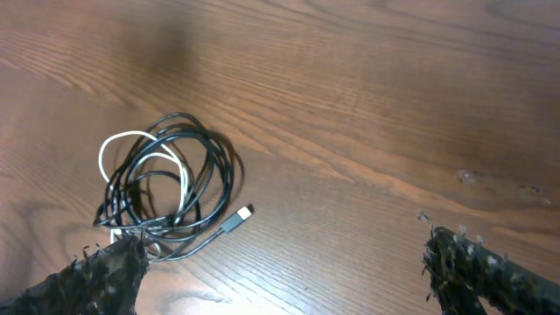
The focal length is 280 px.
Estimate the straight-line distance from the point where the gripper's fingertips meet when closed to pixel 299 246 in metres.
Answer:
0.243

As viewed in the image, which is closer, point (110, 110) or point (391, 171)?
point (391, 171)

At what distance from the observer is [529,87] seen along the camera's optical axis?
1.001 feet

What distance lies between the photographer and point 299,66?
1.275ft

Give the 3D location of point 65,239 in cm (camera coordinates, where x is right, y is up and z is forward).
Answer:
(-31.6, -12.4, 41.8)

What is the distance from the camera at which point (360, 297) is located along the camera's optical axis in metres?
0.296

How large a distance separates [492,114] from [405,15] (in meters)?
0.164

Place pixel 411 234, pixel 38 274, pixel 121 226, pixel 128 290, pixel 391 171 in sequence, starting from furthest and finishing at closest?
pixel 38 274, pixel 121 226, pixel 391 171, pixel 411 234, pixel 128 290

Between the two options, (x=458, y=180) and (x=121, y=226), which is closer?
(x=458, y=180)

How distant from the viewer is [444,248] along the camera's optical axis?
8.0cm

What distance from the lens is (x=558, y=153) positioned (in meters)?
0.283

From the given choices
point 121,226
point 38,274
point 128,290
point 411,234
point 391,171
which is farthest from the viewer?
point 38,274

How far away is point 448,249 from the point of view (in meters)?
0.079

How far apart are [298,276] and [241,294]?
71mm

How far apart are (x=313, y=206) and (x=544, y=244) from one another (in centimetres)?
22.2

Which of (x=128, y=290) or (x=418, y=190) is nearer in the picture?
(x=128, y=290)

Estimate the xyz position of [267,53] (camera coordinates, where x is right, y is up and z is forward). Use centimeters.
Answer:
(-1.4, 14.7, 40.8)

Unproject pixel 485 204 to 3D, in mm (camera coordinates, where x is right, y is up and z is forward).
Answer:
(213, -49, 288)

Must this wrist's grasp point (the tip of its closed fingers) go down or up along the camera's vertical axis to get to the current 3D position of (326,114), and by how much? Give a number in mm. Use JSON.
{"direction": "up", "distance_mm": 88}

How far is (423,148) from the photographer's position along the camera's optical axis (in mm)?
318

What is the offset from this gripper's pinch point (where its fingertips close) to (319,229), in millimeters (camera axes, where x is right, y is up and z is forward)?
(49, -49, 230)

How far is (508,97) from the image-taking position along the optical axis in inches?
12.14

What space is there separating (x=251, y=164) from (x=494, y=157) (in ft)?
0.896

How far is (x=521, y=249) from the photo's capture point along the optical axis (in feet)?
0.886

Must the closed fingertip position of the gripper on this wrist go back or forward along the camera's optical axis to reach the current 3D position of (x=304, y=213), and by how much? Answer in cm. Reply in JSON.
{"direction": "forward", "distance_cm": 24.0}

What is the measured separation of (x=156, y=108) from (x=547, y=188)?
0.491 metres

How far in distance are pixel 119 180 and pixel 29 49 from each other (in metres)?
0.416
